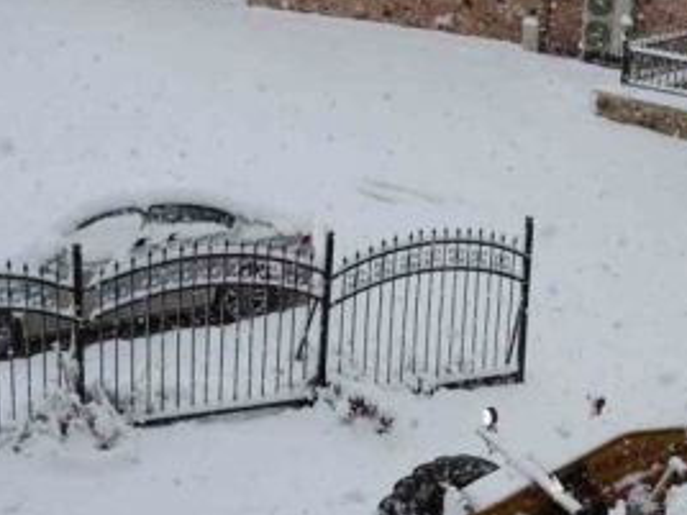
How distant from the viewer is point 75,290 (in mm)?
9921

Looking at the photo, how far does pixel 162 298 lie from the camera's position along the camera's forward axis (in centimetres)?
1107

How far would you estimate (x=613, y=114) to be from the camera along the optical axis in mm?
17746

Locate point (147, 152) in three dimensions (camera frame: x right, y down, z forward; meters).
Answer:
(-2.55, -1.41, 16.58)

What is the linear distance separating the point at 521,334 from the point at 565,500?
4578mm

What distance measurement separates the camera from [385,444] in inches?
385

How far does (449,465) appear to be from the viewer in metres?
7.37

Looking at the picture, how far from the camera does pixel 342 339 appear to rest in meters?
11.0

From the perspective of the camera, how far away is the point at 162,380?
10.2 m

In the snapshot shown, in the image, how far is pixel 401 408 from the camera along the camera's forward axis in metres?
10.2

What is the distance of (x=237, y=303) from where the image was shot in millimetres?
11156

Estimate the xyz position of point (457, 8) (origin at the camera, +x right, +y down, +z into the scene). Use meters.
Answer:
(2.20, -4.82, 22.90)

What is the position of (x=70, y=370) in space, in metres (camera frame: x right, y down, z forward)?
(-2.11, 0.89, 10.06)
